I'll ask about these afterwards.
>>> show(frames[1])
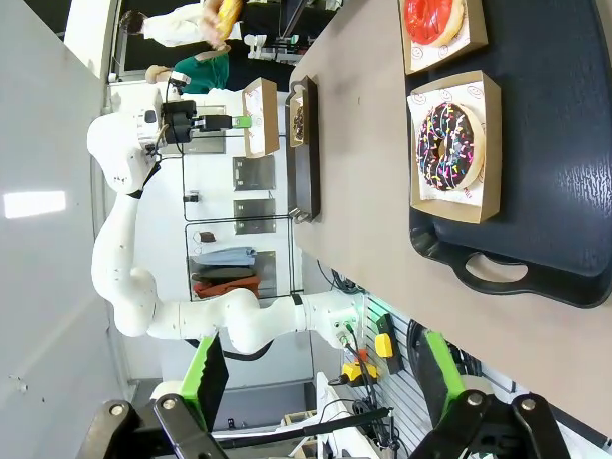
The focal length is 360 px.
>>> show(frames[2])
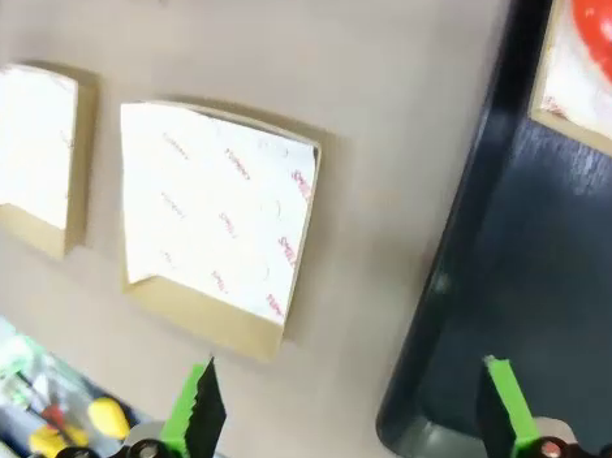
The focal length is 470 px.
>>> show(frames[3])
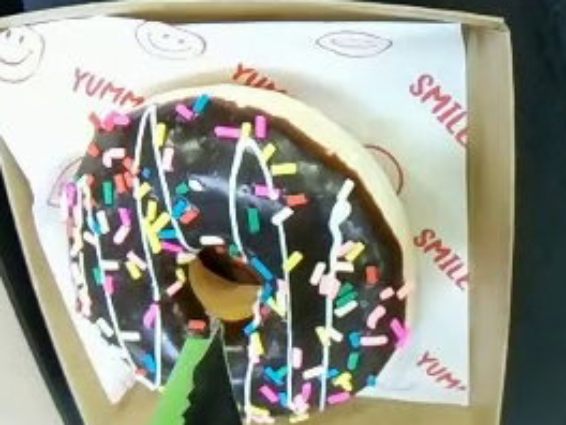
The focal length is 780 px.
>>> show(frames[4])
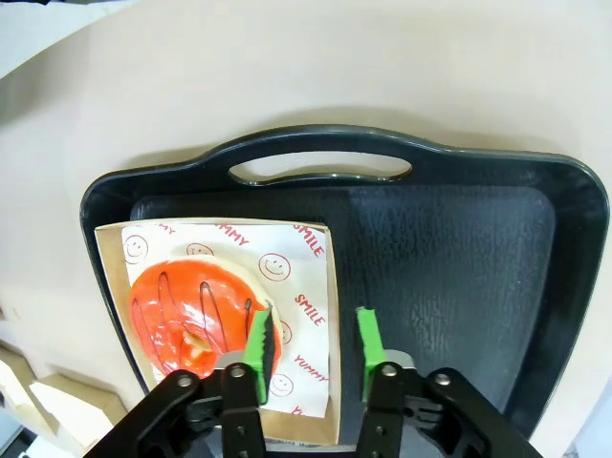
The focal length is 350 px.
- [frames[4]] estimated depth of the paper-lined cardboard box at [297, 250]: 0.5 ft.
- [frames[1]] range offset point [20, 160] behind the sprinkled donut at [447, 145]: 5.8 ft.
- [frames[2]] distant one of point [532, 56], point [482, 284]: Point [482, 284].
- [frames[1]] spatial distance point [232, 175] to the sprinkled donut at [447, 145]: 14.1 ft.
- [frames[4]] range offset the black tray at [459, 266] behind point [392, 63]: 0.1 ft.
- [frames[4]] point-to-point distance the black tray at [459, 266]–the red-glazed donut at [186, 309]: 0.5 ft.
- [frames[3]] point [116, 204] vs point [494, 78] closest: Point [494, 78].
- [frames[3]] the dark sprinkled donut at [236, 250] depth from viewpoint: 0.6 ft.
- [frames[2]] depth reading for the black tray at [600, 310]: 0.8 ft.
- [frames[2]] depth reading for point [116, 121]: 1.1 ft.
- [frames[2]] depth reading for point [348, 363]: 1.0 ft.
